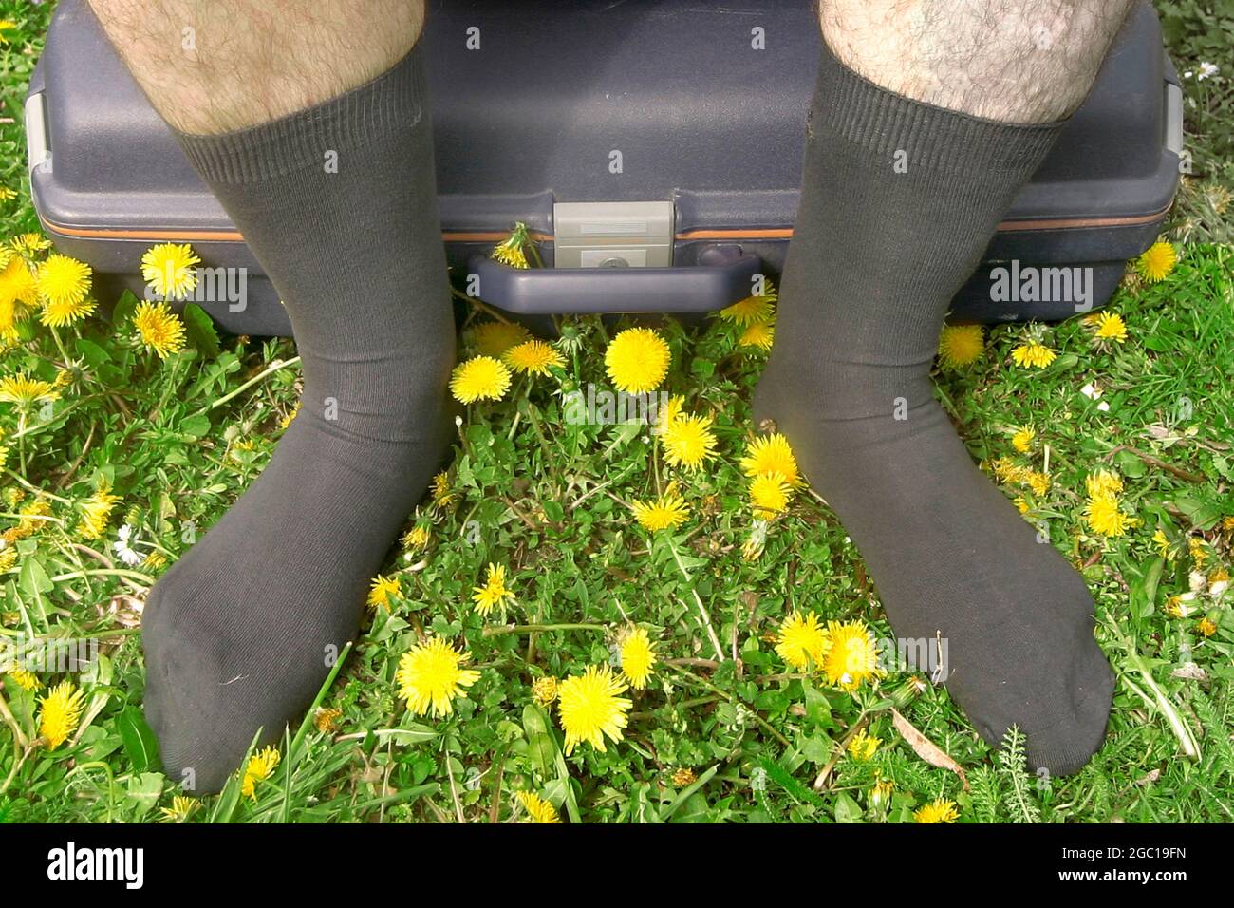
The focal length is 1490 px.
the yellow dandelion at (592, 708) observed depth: 68.6 centimetres.
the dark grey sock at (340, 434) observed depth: 76.1 centimetres.
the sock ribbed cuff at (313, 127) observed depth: 65.5 centimetres.
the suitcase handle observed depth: 76.2 centimetres.
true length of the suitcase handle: 14.2 centimetres.
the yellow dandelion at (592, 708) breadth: 4.4 centimetres.
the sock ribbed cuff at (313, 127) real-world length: 10.7 centimetres.
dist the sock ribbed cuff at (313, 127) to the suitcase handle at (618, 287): 18.2 centimetres.
